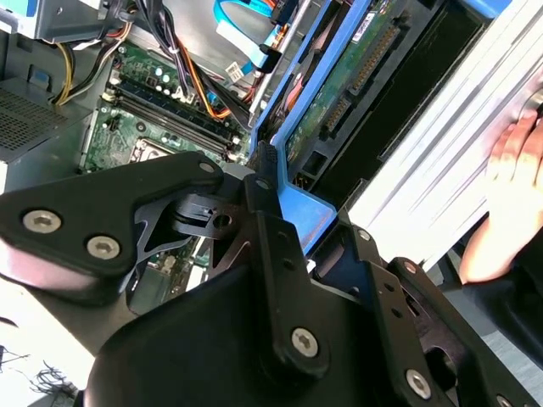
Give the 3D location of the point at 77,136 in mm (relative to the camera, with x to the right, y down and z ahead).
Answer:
(-222, -74, 384)

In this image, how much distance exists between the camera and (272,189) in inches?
4.63

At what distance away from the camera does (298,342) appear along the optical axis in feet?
0.206

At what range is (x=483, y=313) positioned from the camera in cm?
58.8

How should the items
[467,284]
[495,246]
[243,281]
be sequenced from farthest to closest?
1. [467,284]
2. [495,246]
3. [243,281]

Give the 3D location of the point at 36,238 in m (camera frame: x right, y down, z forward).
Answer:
(-0.043, 0.007, 0.061)

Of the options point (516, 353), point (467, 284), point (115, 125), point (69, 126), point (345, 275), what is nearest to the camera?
point (345, 275)

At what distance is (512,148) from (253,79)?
31.1cm

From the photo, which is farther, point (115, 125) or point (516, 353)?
point (516, 353)

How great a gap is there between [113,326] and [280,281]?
0.034m

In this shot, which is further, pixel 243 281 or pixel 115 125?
pixel 115 125

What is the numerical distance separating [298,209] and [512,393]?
0.085 metres

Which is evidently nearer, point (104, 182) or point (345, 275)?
point (104, 182)

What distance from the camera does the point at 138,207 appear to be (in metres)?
0.081

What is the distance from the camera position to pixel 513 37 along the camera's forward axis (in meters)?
0.362

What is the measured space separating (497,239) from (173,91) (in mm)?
501

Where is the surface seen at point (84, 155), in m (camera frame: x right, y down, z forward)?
(-0.235, -0.058, 0.421)

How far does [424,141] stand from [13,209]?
43.7 cm

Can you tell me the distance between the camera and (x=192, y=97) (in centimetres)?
35.4

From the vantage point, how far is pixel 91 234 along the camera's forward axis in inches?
2.63

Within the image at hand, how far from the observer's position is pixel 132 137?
0.400 metres

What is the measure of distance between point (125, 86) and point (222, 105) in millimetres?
108

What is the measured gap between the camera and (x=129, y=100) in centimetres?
37.3
